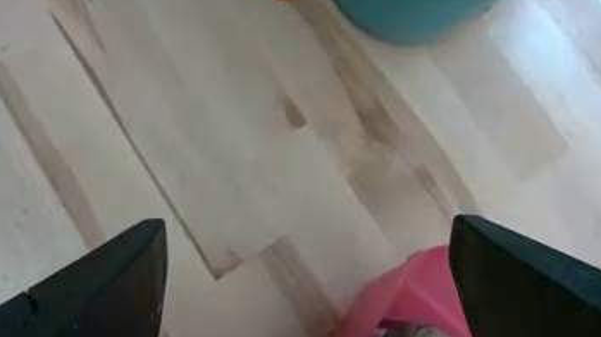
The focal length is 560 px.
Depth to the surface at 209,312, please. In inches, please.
Approximately 10.8 in.
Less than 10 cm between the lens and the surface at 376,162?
Nope.
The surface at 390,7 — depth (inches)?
Somewhere near 11.3 in.
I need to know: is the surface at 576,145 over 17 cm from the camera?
Yep.
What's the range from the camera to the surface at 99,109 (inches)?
That's 11.2 in.
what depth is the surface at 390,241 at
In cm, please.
30.3 cm.
